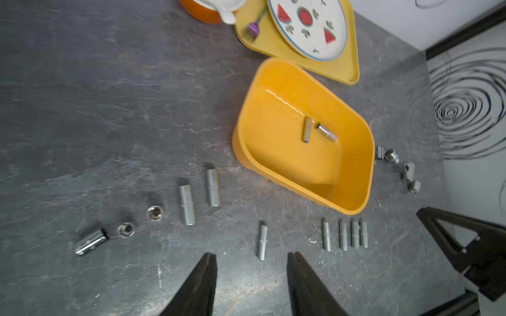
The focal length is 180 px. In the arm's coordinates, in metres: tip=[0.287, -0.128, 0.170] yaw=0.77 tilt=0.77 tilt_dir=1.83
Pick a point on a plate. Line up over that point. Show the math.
Plate: at (310, 22)
Spot straight below the gripper: (200, 220)
Error right in the image ≈ 0.205 m
Error up in the image ≈ 0.367 m
Image right, in the arm's axes = (cos(yaw), sin(yaw)) = (cos(0.77), sin(0.77)) = (0.718, 0.696)
Image up, in the arm's axes = (-sin(yaw), cos(yaw)) = (-0.696, 0.718)
Move = error right · image right + error up · image up = 0.205 · (0.718, 0.696) + 0.367 · (-0.696, 0.718) = (-0.108, 0.406) m
Goal = tip + move = (0.287, -0.128) + (-0.108, 0.406) = (0.179, 0.278) m
Length of the move = √((-0.108)² + 0.406²) = 0.420 m
Already lined up (within 0.02 m)? 0.420 ≥ 0.02, so no
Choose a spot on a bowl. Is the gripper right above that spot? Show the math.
Bowl: at (322, 169)
Spot straight below the gripper: (200, 220)
Error right in the image ≈ 0.222 m
Error up in the image ≈ 0.076 m
Image right, in the arm's axes = (cos(yaw), sin(yaw)) = (cos(0.77), sin(0.77)) = (0.718, 0.696)
Image up, in the arm's axes = (-sin(yaw), cos(yaw)) = (-0.696, 0.718)
Move = error right · image right + error up · image up = 0.222 · (0.718, 0.696) + 0.076 · (-0.696, 0.718) = (0.106, 0.209) m
Goal = tip + move = (0.287, -0.128) + (0.106, 0.209) = (0.393, 0.081) m
Length of the move = √(0.106² + 0.209²) = 0.234 m
Lined up (within 0.02 m)? 0.234 ≥ 0.02, so no
